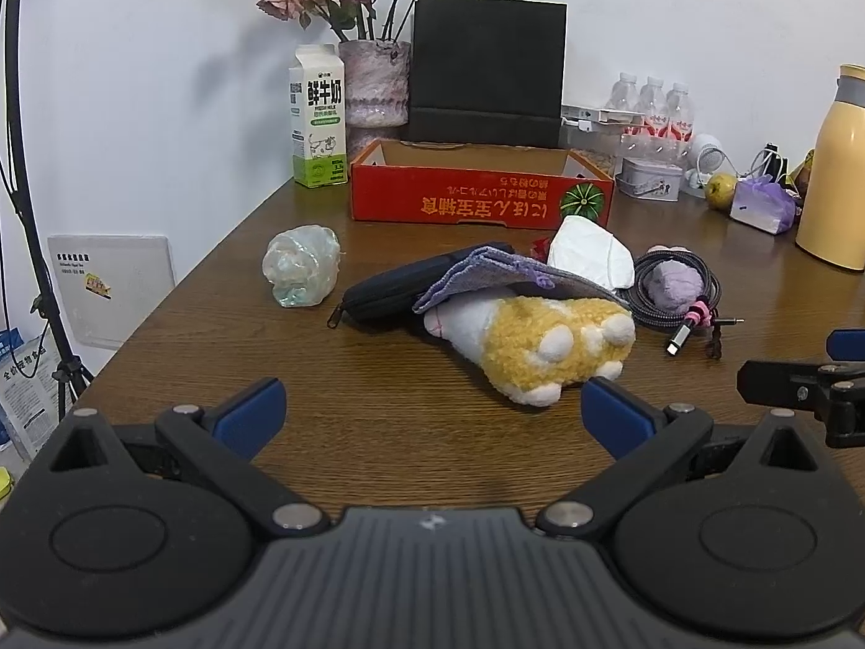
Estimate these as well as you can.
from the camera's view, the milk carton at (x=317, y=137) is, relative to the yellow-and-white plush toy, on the left.
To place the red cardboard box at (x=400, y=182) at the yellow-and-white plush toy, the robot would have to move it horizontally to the right in the image.
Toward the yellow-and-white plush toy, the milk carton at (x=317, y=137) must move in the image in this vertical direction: down.
